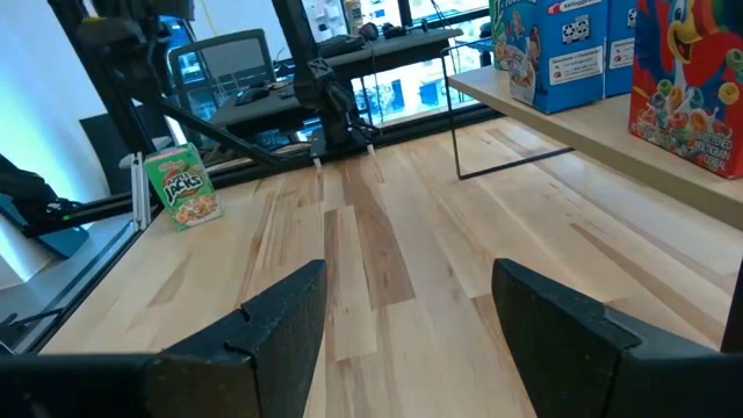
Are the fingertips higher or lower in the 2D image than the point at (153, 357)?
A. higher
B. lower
A. higher
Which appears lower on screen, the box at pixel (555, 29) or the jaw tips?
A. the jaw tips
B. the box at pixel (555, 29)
A. the jaw tips
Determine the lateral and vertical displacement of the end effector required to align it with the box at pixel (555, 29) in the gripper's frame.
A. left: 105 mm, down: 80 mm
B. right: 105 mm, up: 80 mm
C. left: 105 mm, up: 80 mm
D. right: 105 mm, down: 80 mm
B. right: 105 mm, up: 80 mm
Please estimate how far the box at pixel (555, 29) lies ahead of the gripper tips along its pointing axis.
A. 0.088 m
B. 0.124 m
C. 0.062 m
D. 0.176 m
D. 0.176 m
